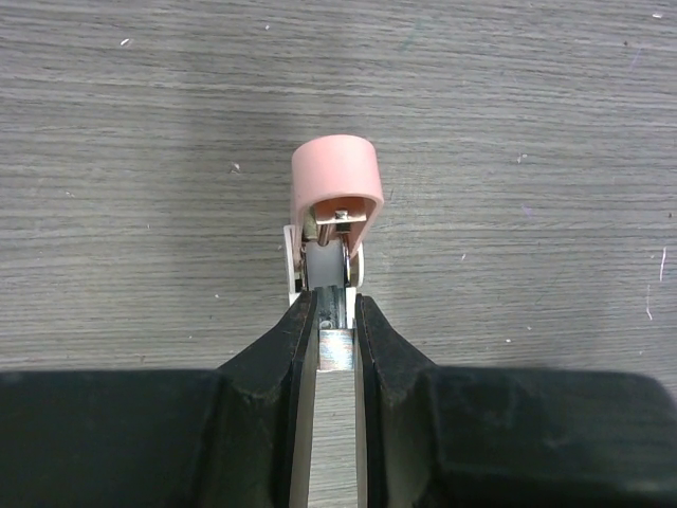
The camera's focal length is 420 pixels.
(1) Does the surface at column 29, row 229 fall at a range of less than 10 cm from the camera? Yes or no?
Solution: no
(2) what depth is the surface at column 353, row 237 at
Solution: 13.3 cm
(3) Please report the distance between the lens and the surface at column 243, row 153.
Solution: 15.5 cm
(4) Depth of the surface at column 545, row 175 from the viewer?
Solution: 17.8 cm
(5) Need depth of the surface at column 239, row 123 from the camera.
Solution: 15.2 cm
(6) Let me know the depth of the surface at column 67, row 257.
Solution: 15.5 cm
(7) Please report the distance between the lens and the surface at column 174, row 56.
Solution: 14.2 cm
